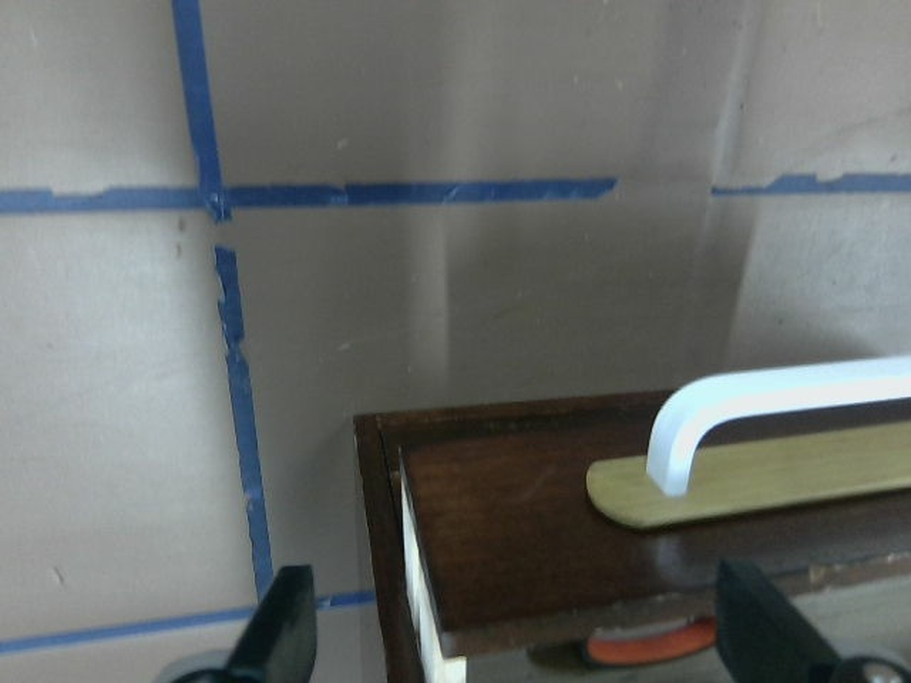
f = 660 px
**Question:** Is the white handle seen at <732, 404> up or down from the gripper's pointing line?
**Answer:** Move the gripper up.

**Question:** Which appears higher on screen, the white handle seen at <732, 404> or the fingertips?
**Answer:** In the shot, the white handle seen at <732, 404> appears higher than the fingertips.

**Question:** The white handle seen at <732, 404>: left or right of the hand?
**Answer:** Right, that's it.

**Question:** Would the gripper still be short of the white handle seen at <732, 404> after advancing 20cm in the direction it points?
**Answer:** No.

